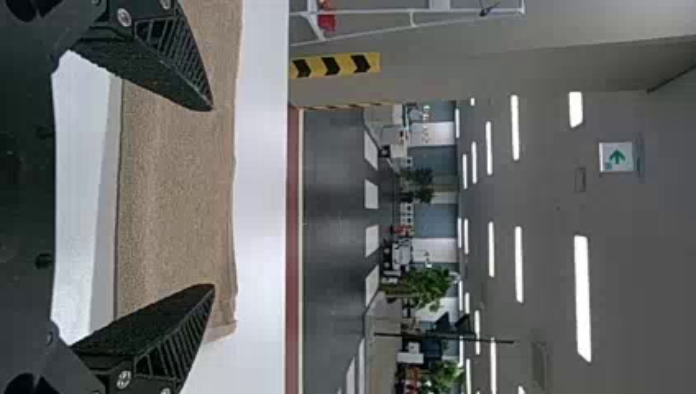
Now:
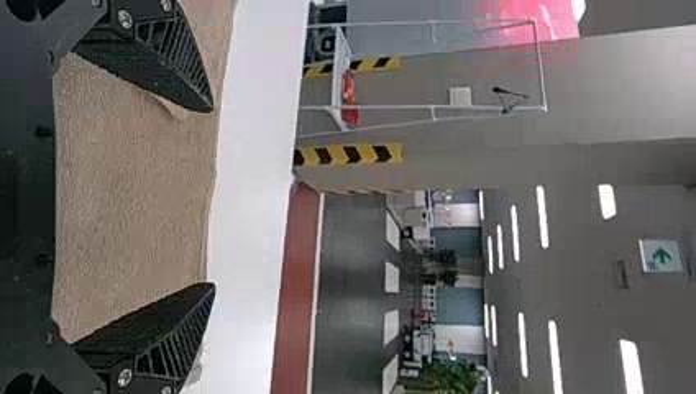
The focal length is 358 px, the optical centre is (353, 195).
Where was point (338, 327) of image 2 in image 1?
[322, 241]
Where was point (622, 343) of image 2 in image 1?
[576, 239]
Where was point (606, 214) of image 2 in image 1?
[573, 122]
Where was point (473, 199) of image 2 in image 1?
[450, 117]
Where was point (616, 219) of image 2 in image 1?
[582, 126]
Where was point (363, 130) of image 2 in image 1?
[341, 39]
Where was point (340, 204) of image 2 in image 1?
[319, 123]
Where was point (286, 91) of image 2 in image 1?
out of view
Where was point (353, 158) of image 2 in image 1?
[332, 69]
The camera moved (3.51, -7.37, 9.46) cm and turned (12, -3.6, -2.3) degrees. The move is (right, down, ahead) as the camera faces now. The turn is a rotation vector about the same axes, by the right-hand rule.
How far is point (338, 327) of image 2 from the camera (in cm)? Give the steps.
In image 1: (322, 241)
Lens distortion: small
With the camera's turn undone = (322, 241) rotated by (-12, 3.6, 2.3) degrees = (340, 319)
Disparity in y = 319 − 327 = -8 px, too small to triangulate
Depth by eye ≈ 381.5 cm
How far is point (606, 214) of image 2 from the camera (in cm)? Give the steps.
In image 1: (573, 122)
Lens distortion: small
With the camera's turn undone = (573, 122) rotated by (-12, 3.6, 2.3) degrees = (602, 206)
Disparity in y = 206 − 214 = -8 px, too small to triangulate
Depth by eye ≈ 361.8 cm
